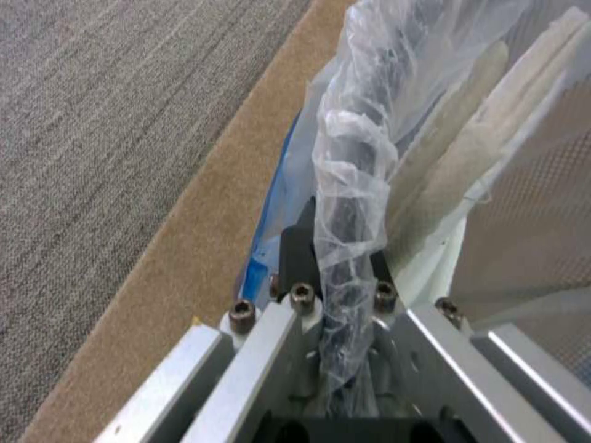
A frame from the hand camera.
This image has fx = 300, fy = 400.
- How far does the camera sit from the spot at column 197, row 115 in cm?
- 48.6 cm.
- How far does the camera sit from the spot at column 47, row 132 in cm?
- 42.7 cm.
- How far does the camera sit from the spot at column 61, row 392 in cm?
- 32.3 cm.
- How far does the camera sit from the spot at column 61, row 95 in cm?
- 45.3 cm.
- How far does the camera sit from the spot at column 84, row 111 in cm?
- 45.0 cm.
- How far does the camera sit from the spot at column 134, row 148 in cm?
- 44.4 cm.
